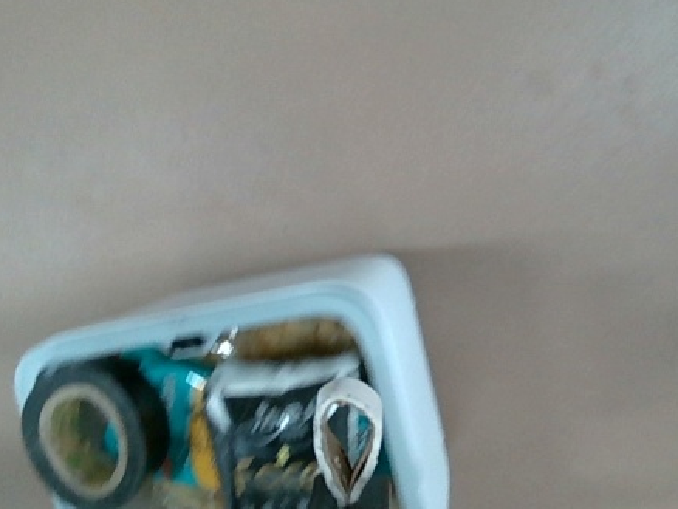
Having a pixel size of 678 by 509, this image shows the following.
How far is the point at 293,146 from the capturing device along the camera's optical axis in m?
0.327

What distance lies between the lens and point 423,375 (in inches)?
11.86

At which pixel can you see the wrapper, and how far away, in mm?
(265, 455), 206 mm

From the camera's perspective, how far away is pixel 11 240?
37.3 cm

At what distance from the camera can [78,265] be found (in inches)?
14.40

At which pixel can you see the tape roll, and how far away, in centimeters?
(87,440), 24.6 centimeters

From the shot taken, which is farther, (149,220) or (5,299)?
(5,299)

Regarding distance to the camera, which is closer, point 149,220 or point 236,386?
point 236,386

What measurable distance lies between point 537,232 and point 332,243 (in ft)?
0.360

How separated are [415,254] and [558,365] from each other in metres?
0.098

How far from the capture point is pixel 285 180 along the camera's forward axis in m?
0.330

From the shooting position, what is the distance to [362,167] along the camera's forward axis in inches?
12.61

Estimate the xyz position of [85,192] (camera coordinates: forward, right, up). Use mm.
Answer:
(357, -144, 35)

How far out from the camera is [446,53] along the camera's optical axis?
0.302 m

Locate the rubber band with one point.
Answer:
(349, 440)

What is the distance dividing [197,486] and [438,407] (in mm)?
142

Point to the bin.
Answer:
[412, 365]

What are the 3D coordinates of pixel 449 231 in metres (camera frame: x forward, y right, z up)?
(0.316, 0.059, 0.012)

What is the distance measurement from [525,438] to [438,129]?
0.177 meters

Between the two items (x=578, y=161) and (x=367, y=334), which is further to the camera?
(x=578, y=161)

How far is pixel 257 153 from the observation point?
33.2 cm
